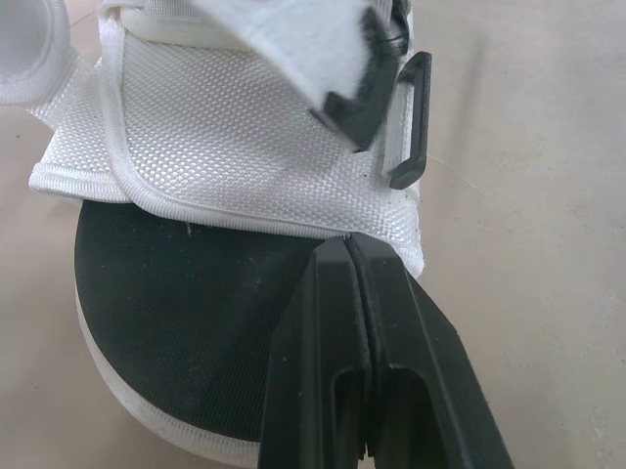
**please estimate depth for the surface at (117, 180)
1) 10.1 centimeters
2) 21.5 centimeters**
1

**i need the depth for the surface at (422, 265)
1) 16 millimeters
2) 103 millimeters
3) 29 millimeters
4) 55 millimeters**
2

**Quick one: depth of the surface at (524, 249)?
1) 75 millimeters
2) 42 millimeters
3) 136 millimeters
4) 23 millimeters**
3

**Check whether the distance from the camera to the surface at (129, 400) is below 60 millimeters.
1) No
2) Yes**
1

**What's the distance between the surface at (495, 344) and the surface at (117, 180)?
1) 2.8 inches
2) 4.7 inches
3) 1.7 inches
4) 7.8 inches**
2

